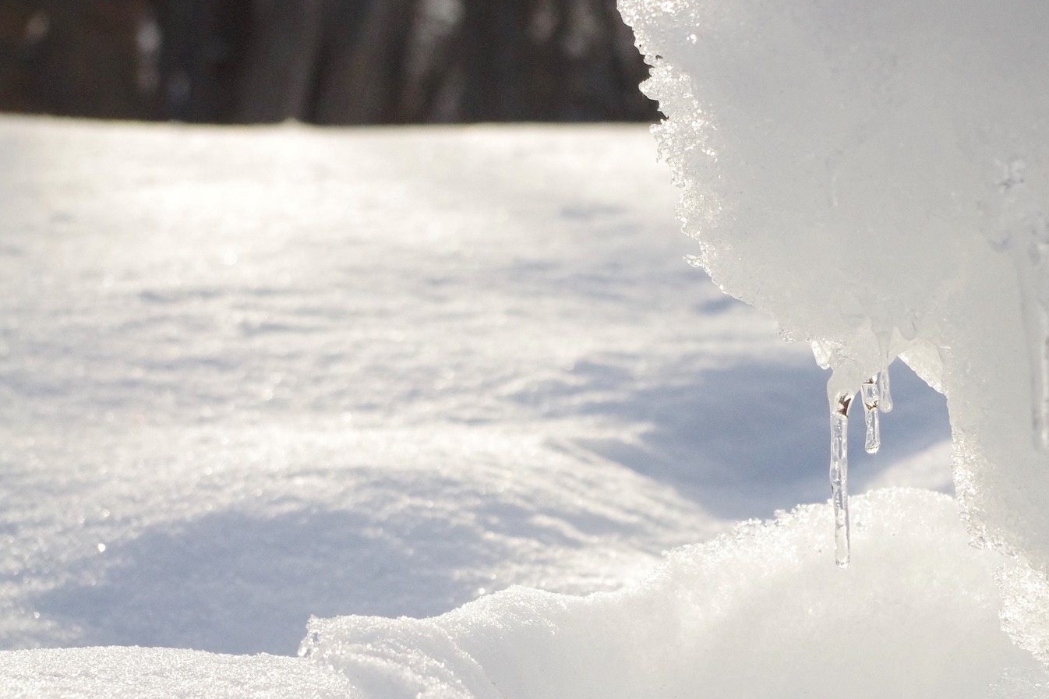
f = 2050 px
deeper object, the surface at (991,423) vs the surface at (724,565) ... surface at (724,565)
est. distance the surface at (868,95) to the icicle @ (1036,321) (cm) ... 11.1
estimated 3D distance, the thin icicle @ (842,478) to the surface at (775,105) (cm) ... 16.0
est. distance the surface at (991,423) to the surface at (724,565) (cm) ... 19.0
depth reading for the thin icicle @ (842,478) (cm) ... 85.6
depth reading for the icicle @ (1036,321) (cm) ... 76.2
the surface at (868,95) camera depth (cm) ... 79.1
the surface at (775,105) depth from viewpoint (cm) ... 80.6
